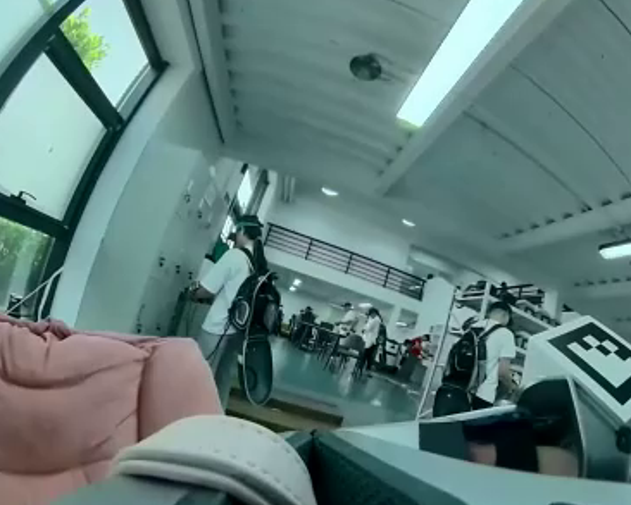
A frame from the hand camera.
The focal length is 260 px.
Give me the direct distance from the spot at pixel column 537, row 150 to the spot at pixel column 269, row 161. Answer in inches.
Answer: 109.5 in
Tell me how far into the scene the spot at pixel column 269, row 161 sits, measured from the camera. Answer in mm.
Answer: 3177 mm
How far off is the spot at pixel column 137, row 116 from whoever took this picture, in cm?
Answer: 173.1 cm
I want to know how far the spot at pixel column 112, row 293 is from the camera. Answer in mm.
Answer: 1427 mm
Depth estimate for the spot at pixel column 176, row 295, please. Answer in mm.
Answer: 1966 mm
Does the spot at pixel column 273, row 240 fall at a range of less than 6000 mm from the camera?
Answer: Yep
